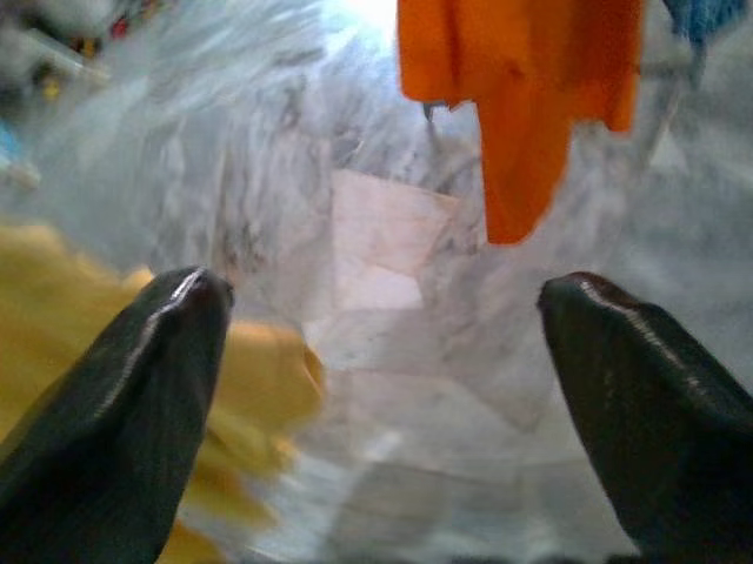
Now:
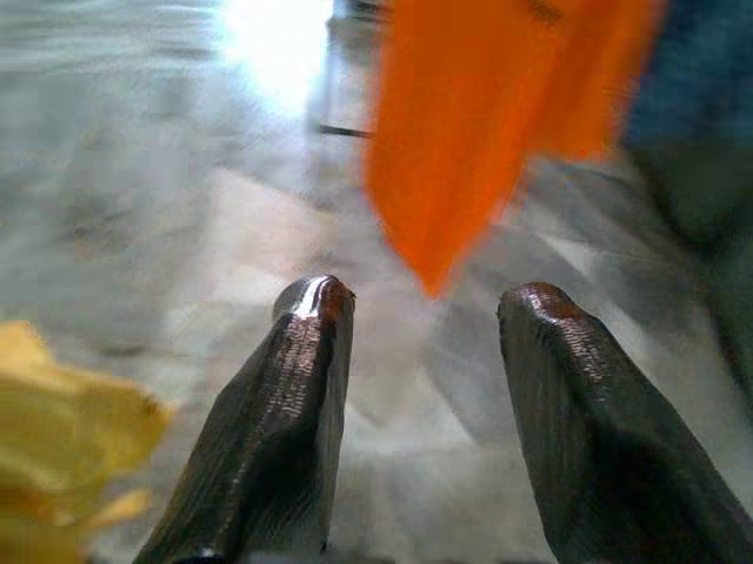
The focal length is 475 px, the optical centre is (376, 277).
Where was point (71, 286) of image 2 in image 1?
hidden
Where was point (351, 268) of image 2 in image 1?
[479, 255]
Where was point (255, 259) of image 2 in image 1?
[379, 260]
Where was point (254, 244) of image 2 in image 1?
[377, 245]
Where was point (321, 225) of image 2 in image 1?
[443, 211]
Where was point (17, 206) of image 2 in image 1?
[181, 243]
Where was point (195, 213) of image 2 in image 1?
[320, 222]
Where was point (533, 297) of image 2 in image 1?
on the gripper
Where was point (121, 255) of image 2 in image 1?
[262, 275]
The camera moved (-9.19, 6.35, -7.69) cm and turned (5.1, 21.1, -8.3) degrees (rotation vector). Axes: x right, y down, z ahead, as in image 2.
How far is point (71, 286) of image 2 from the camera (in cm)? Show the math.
Same point in image 1: hidden, so can't triangulate
Depth by eye ≈ 89.3 cm
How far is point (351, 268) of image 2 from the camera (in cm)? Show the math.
Same point in image 1: (479, 255)
Lens distortion: small
Corrected for the turn = (479, 255) rotated by (-5.1, -21.1, 8.3) degrees = (301, 300)
Shift in x = 301 - 351 = -50 px
Pixels from centre = 301 - 376 = -75 px
Depth = (focal length × move right - pixels from centre × move ahead) / shift = (475 × (-9.19) - (-75) × (-7.69)) / (-50) = (-4365.25 - 576.75) / (-50) = -4942 / (-50) = 98.8 cm
